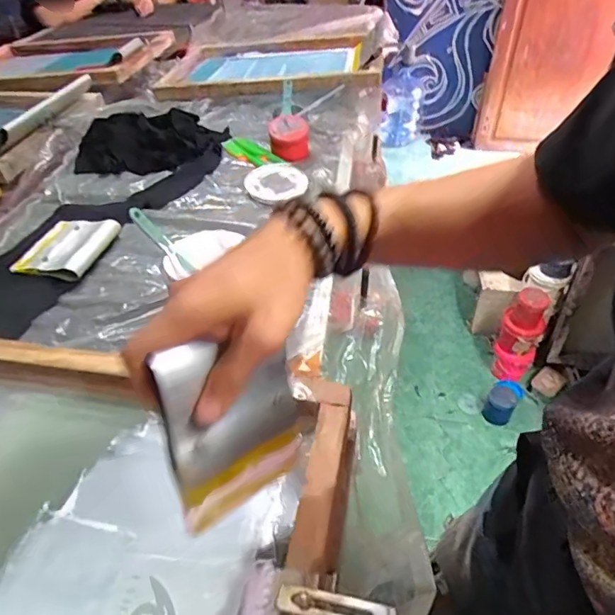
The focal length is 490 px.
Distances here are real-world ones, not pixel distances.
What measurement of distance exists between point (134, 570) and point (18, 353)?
30.1 cm

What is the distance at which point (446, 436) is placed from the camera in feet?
5.34

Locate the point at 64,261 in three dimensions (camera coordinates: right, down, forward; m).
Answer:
(-0.433, -0.083, 0.882)

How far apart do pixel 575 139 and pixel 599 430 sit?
0.21m

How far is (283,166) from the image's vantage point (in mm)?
1138

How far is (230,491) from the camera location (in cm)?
34.6

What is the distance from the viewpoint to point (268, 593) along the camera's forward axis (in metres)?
0.40

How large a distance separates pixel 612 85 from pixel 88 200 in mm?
1047

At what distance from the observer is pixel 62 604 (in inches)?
15.86

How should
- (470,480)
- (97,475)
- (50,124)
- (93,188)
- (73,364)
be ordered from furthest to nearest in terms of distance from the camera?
1. (470,480)
2. (50,124)
3. (93,188)
4. (73,364)
5. (97,475)

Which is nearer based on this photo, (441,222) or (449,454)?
(441,222)

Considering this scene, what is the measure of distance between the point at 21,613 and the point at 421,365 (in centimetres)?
162.4

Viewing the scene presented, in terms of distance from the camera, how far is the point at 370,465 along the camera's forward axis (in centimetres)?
63.0

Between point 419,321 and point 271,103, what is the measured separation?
3.401 ft

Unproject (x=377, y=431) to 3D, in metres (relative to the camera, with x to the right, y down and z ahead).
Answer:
(0.095, 0.170, 0.675)

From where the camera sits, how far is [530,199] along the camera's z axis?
0.38 metres

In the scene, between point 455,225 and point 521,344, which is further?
point 521,344

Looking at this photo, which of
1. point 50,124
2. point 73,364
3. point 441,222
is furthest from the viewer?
point 50,124

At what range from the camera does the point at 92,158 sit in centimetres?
123.8

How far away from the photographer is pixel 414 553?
46.1 centimetres

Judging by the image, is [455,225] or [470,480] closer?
[455,225]

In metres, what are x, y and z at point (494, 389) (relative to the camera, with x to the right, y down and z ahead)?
(0.623, 0.272, 1.645)

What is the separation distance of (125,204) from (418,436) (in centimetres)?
113.8
